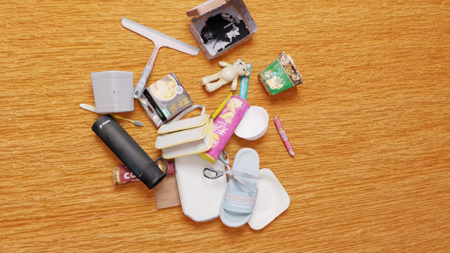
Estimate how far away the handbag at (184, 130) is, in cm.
94.9
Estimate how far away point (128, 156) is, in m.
0.885
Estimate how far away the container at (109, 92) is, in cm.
91.5
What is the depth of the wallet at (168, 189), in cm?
99.8
